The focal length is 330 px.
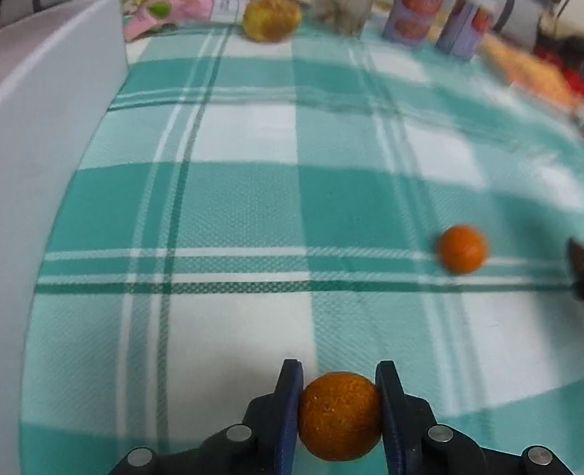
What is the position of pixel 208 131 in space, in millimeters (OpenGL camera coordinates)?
(-67, 85, -248)

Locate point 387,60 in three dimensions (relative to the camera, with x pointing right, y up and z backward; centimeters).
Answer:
(11.2, 23.1, -37.2)

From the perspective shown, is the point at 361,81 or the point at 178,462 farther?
the point at 361,81

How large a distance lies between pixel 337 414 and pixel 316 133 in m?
0.22

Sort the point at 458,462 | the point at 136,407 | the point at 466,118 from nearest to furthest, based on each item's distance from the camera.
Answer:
the point at 458,462 → the point at 136,407 → the point at 466,118

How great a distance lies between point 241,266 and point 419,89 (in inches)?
11.71

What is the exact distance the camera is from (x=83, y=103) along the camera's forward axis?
210 millimetres

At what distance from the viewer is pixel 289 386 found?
9.5 cm

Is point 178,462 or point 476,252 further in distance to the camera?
point 476,252

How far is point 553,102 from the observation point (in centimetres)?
41.7

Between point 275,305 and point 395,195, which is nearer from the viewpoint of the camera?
point 275,305

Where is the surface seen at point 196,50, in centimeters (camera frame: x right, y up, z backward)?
(-11.7, 21.9, -33.3)

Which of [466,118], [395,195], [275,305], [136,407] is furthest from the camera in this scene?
[466,118]

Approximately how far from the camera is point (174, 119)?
9.99 inches

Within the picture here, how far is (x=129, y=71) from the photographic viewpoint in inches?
11.90

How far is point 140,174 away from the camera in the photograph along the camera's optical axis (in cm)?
21.7

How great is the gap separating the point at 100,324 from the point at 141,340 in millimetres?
28

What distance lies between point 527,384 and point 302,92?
302mm

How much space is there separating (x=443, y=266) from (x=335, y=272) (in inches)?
2.94

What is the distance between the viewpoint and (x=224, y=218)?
20.3 centimetres

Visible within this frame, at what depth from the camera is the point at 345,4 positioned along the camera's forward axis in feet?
1.22

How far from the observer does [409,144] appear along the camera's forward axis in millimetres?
270

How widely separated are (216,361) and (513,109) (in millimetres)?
482
